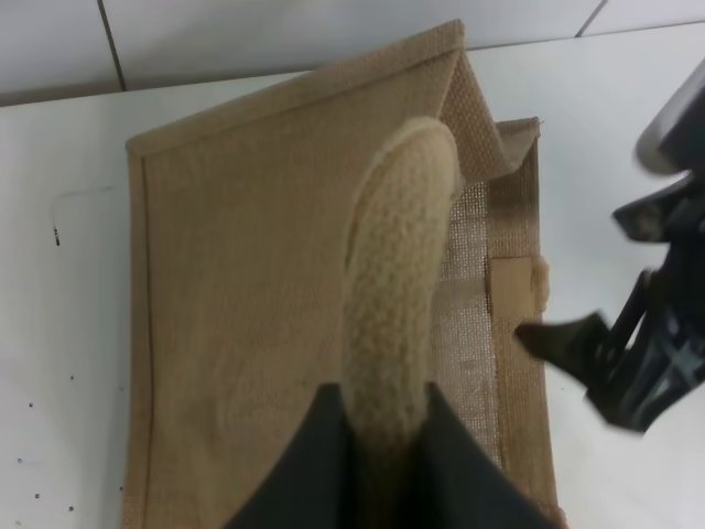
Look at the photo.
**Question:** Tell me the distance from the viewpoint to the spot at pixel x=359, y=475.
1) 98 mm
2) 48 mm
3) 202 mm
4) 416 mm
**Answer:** 1

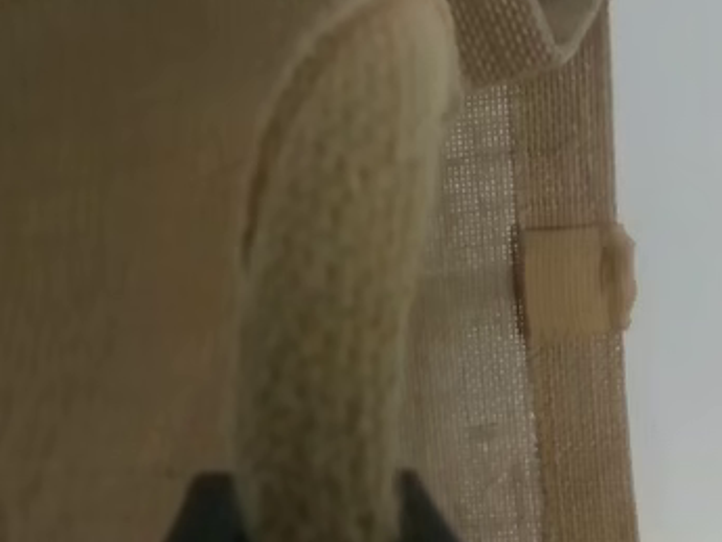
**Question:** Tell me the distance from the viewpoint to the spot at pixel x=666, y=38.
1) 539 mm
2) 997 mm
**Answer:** 1

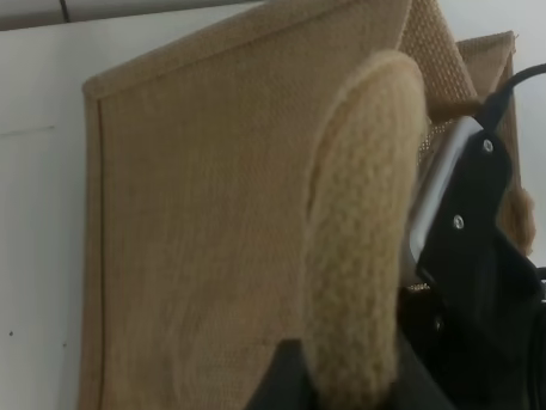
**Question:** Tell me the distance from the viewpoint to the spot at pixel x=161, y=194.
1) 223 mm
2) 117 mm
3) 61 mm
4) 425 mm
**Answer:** 4

